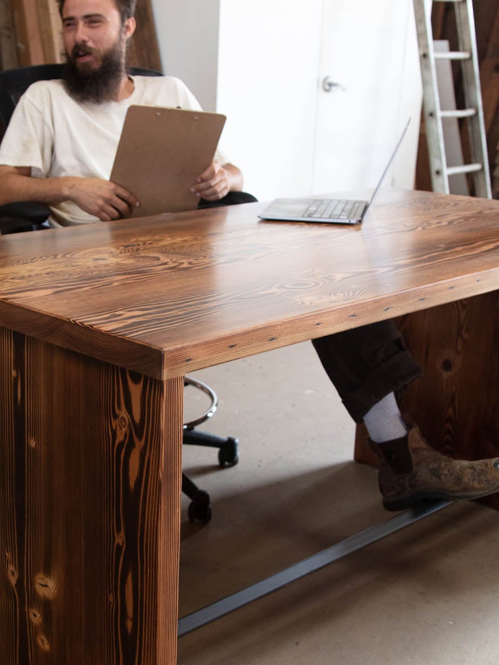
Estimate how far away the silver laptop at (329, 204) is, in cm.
220.1
